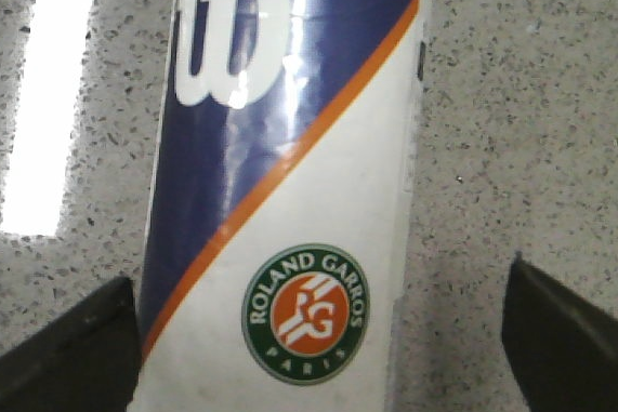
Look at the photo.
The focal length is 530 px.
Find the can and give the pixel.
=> [294, 177]
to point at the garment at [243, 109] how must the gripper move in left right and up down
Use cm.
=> not in the image
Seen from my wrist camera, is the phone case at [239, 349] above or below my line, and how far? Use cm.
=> no phone case visible
